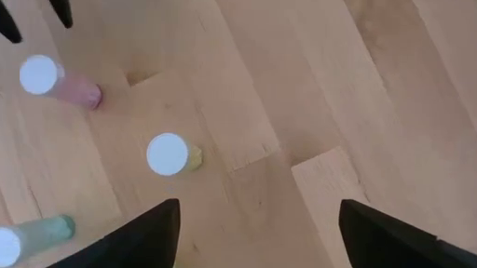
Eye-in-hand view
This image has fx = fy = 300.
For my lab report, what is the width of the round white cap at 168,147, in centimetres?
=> approximately 2.5 cm
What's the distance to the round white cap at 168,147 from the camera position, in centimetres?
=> approximately 18.6 cm
